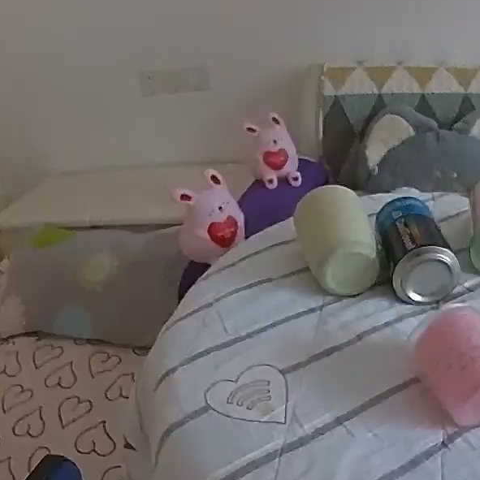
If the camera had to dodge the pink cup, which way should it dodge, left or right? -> Left
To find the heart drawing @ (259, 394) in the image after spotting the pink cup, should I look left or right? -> Left
